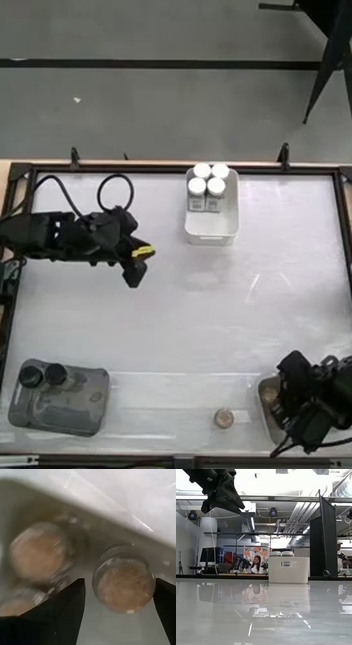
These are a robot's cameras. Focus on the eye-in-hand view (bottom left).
up or down, gripper frame, gripper line to the brown-topped jar located at (x=123, y=582), how far
Round it. Up 1 centimetre
At what distance from the camera does the brown-topped jar located at (x=123, y=582) appear? Round it. About 9 centimetres
